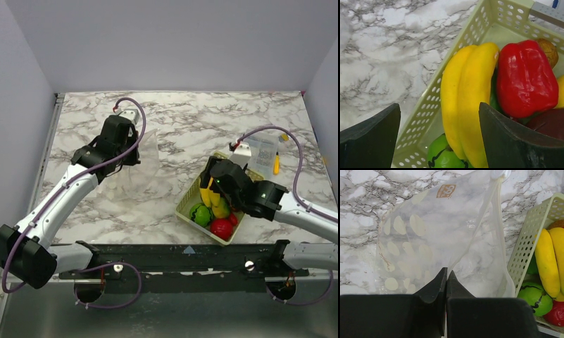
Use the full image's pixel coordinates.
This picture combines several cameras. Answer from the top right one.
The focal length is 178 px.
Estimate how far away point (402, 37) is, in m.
0.368
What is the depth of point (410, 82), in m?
0.353
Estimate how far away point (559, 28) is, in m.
0.233
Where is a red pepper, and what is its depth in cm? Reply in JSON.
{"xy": [524, 81], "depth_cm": 19.5}
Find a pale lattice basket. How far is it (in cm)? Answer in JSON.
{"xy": [431, 106], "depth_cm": 28.8}
